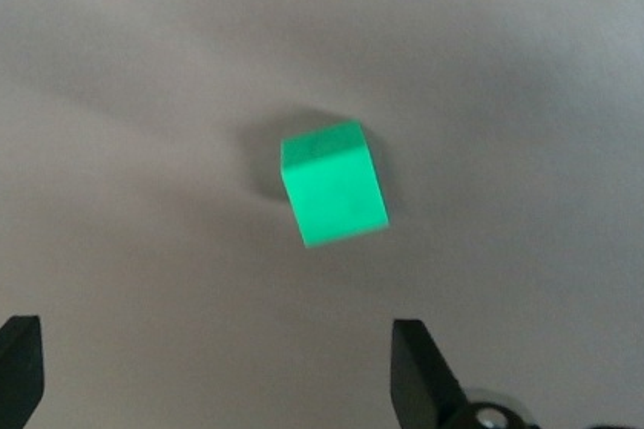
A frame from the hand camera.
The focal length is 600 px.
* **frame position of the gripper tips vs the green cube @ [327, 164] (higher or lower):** lower
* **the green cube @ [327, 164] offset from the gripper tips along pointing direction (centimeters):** 6
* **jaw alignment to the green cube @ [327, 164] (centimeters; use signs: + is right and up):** [4, 5]
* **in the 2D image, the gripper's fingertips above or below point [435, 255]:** below
